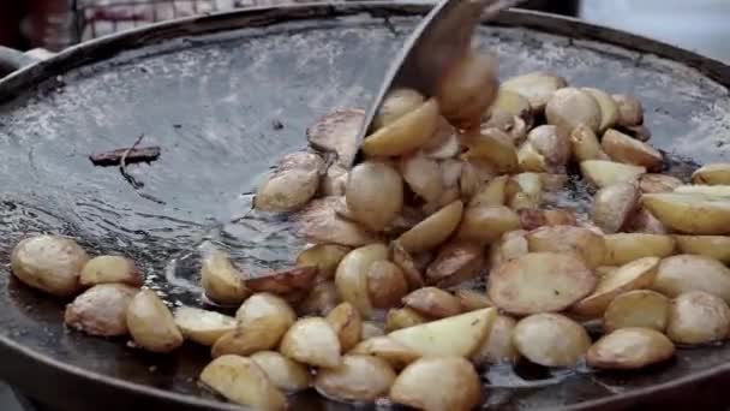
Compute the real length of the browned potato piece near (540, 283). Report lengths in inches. 2.1 inches
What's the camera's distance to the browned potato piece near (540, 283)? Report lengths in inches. 32.2 inches
